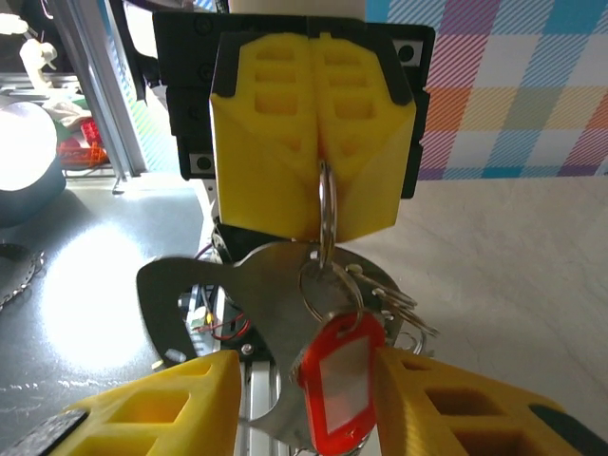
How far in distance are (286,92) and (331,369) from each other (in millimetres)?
67

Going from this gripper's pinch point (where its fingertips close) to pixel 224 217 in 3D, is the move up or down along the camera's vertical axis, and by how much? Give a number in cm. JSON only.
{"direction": "up", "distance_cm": 3.8}

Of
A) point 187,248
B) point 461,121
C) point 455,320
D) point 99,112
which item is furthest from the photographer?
point 461,121

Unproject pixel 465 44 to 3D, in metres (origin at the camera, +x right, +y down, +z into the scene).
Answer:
(0.272, -0.304, 0.608)

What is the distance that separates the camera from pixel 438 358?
460 millimetres

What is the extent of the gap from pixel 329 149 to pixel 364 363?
0.171ft

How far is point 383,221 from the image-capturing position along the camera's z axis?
0.295 ft

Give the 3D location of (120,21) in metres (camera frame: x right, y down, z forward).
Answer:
(-0.189, -0.219, 0.389)

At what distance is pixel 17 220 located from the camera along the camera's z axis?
609 mm

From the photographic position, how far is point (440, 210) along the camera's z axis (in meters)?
0.664

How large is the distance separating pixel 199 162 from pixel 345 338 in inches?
4.04

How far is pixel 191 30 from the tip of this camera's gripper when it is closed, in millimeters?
113

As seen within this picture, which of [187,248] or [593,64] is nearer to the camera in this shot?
[187,248]

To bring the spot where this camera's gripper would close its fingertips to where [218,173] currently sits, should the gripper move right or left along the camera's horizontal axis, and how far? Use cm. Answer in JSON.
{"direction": "left", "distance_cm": 2.2}

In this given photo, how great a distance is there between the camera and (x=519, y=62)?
0.635 meters

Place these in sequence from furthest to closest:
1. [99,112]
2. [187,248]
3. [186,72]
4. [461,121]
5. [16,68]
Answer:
[16,68] → [461,121] → [99,112] → [187,248] → [186,72]

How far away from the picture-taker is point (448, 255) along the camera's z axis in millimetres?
585

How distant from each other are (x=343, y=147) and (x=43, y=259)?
629mm

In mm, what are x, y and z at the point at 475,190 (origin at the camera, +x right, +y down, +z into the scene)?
(335, -74, 708)

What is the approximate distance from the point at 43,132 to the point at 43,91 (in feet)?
1.686

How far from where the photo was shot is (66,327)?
19.00 inches

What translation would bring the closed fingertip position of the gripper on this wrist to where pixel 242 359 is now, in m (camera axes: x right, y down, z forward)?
(-0.071, 0.124, 0.361)

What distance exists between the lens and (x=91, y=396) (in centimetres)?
42.0

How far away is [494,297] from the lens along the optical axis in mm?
528

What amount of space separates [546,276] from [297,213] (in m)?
0.609

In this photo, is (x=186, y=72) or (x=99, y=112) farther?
(x=99, y=112)

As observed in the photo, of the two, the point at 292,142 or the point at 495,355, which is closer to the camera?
the point at 292,142
